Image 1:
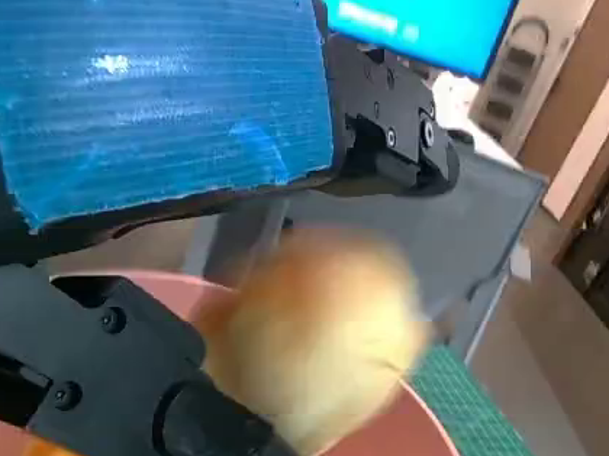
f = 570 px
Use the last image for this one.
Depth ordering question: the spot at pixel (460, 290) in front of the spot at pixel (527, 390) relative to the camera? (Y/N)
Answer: Y
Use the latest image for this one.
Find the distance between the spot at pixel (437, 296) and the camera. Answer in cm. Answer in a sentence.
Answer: The depth is 106 cm.
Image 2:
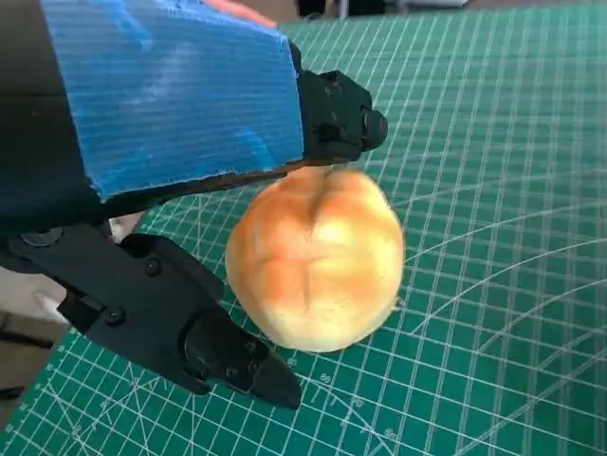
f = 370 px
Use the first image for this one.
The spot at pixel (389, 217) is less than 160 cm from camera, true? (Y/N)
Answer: Y
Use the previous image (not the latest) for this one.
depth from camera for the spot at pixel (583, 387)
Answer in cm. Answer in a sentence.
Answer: The camera is 218 cm from the spot at pixel (583, 387).
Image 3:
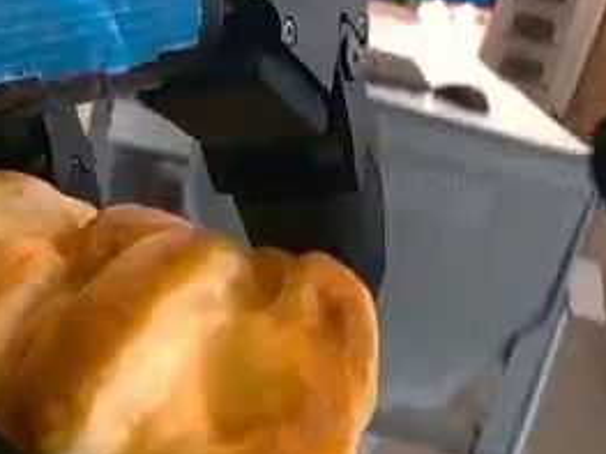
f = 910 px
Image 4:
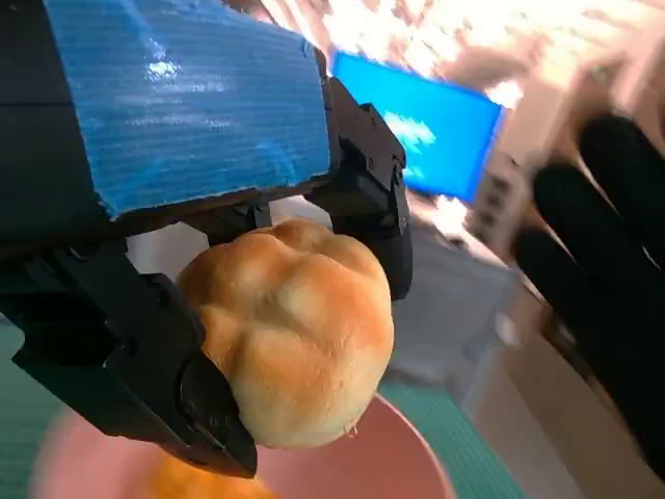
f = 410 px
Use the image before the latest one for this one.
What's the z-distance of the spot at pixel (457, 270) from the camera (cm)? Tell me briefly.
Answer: 104 cm or so.
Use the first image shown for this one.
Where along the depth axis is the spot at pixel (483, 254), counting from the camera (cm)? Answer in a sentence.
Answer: It's 103 cm away.
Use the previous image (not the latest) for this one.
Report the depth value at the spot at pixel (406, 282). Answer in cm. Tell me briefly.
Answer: 105 cm from the camera.
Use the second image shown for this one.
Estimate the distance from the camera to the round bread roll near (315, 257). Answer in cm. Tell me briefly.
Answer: Approximately 13 cm.
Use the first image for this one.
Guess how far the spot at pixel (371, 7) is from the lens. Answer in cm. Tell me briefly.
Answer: Roughly 120 cm.
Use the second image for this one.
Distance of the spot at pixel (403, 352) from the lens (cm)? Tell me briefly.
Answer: Estimated at 15 cm.
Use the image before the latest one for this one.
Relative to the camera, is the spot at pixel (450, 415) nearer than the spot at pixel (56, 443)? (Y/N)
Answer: N
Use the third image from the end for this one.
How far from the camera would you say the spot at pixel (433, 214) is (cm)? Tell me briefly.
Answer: 18 cm from the camera.
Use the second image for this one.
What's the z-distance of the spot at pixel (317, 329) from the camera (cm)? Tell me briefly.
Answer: About 13 cm from the camera.
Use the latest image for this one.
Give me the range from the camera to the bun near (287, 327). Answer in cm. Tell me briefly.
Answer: Approximately 11 cm.
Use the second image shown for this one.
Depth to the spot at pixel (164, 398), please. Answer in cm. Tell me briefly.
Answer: Estimated at 17 cm.
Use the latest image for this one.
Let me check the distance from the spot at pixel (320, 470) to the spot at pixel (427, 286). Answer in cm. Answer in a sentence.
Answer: They're about 77 cm apart.
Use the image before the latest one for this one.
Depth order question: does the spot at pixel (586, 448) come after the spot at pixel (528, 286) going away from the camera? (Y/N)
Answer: Y
